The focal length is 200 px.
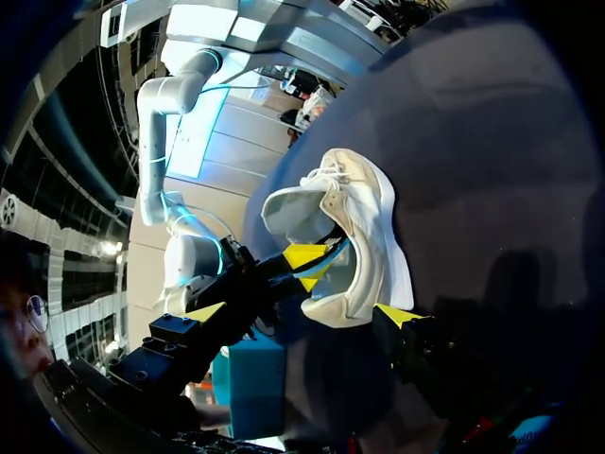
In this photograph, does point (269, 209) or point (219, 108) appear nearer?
point (269, 209)

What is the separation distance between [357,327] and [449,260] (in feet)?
0.536

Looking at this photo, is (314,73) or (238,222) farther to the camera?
(238,222)

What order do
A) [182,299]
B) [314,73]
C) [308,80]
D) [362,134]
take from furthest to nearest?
[308,80]
[314,73]
[362,134]
[182,299]

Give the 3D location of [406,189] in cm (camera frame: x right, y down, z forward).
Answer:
(14.2, -5.7, 24.0)

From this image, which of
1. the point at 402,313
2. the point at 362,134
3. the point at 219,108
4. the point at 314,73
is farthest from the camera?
the point at 219,108

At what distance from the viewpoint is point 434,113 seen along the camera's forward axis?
19.9cm

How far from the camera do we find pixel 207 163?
2.093 metres

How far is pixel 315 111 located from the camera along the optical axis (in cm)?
205.3

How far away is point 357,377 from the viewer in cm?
22.9

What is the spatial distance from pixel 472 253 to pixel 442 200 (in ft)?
0.237

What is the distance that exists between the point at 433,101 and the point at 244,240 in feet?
3.234

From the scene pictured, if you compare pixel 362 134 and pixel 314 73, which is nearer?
pixel 362 134

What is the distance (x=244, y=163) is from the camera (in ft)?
7.947

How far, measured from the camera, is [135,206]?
5.488 feet

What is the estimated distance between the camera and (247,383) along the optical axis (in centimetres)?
34.9

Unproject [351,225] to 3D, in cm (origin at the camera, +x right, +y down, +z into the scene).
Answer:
(5.0, -0.6, 19.6)

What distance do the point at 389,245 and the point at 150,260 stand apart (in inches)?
95.23

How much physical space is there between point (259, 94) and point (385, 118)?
2994mm

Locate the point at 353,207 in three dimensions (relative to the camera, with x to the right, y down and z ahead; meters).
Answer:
(0.055, -0.026, 0.206)

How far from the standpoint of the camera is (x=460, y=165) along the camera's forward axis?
0.550 ft

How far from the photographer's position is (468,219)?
15.6 centimetres

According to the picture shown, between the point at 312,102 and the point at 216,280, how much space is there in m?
2.453
